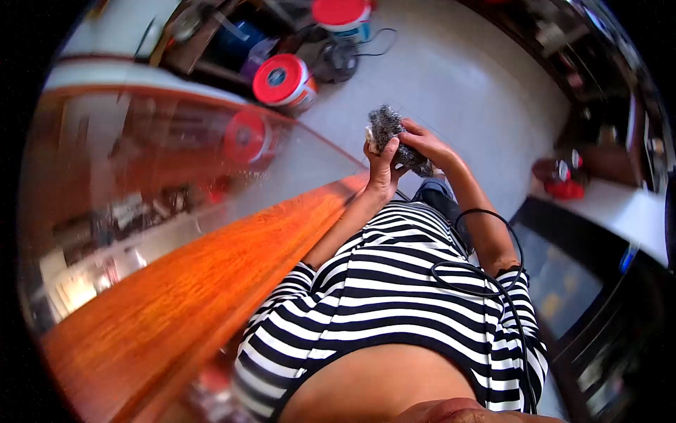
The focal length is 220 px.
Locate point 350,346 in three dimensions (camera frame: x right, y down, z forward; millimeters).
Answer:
(0, 112, 171)

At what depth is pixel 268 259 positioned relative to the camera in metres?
0.182

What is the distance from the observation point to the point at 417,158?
39.2 cm

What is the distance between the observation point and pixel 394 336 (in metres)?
0.166

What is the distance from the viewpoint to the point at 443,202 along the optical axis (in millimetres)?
535

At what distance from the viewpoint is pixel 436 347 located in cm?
15.2

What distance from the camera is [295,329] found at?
196 millimetres

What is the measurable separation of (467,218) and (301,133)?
1.226 m

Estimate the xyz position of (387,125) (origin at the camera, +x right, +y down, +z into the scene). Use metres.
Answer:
(0.067, -0.173, 0.367)

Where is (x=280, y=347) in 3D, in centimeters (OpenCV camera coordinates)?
(-6.8, 12.3, 17.8)

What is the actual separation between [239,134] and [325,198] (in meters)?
1.057

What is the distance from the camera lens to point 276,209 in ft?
0.846

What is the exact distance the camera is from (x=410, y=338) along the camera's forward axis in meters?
0.161

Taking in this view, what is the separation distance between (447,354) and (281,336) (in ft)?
0.519

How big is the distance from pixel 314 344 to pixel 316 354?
0.035 ft

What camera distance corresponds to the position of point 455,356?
144 millimetres

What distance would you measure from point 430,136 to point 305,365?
0.398 metres

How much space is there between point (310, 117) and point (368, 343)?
1602 mm
